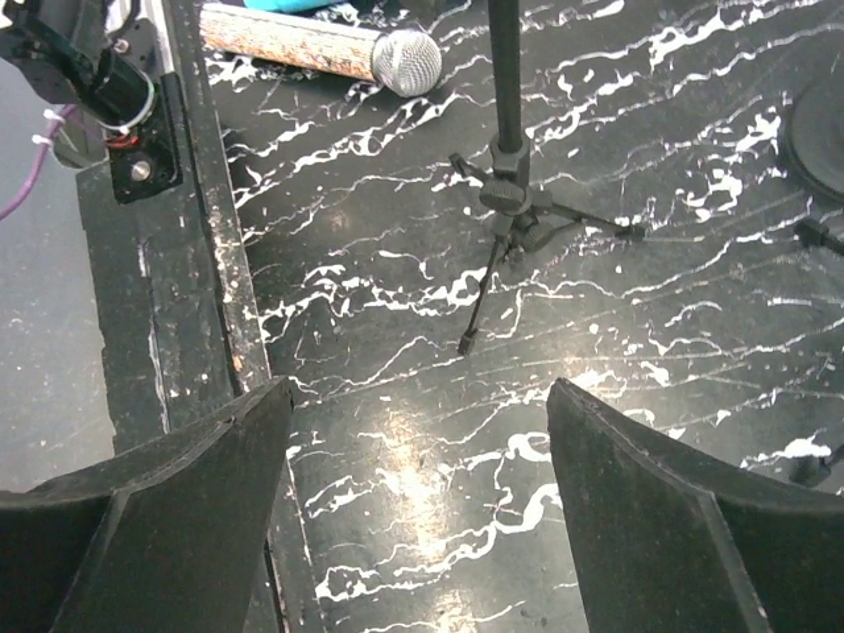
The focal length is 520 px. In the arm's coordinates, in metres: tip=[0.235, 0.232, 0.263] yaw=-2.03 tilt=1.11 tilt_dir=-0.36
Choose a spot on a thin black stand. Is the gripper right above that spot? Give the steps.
Thin black stand: at (508, 194)
Spot straight below the gripper: (486, 425)
Error right in the image ≈ 0.026 m
Error up in the image ≈ 0.105 m
Image right, in the arm's axes = (cos(yaw), sin(yaw)) = (cos(-2.03), sin(-2.03)) = (-0.443, -0.896)
Image up, in the arm's axes = (-sin(yaw), cos(yaw)) = (0.896, -0.443)
Move = error right × image right + error up × image up = 0.026 × (-0.443, -0.896) + 0.105 × (0.896, -0.443) = (0.083, -0.070) m
Target = tip + move = (0.235, 0.232) + (0.083, -0.070) = (0.318, 0.162) m
Distance to move = √(0.083² + (-0.070)²) = 0.109 m
Lined up (within 0.02 m)? 0.109 ≥ 0.02, so no
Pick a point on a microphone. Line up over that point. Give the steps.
Microphone: at (402, 60)
Spot straight below the gripper: (486, 425)
Error right in the image ≈ -0.053 m
Error up in the image ≈ 0.281 m
Image right, in the arm's axes = (cos(yaw), sin(yaw)) = (cos(-2.03), sin(-2.03)) = (-0.443, -0.896)
Image up, in the arm's axes = (-sin(yaw), cos(yaw)) = (0.896, -0.443)
Move = error right × image right + error up × image up = -0.053 × (-0.443, -0.896) + 0.281 × (0.896, -0.443) = (0.275, -0.077) m
Target = tip + move = (0.235, 0.232) + (0.275, -0.077) = (0.510, 0.155) m
Distance to move = √(0.275² + (-0.077)²) = 0.286 m
Lined up to begin with (within 0.02 m)? 0.286 ≥ 0.02, so no
